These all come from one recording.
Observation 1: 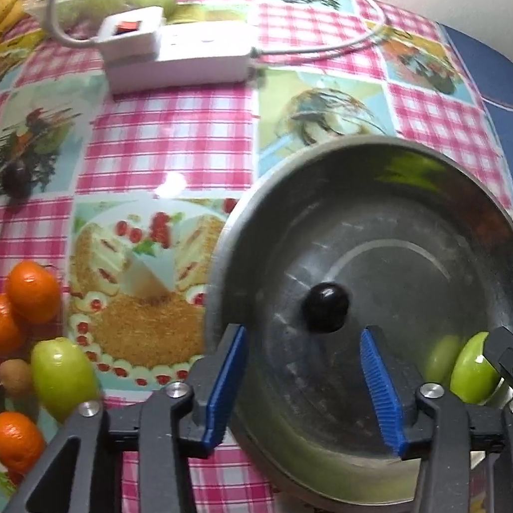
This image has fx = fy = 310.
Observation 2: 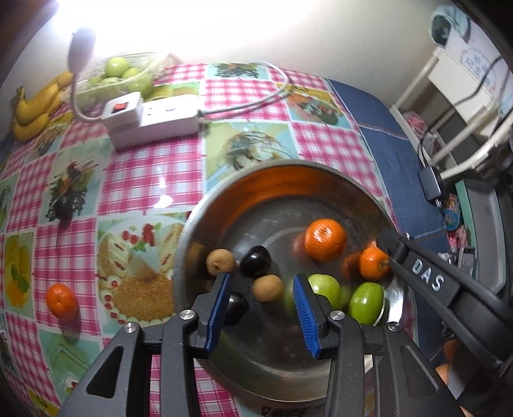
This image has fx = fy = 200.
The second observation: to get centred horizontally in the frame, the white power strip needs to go right.
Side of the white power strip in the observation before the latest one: left.
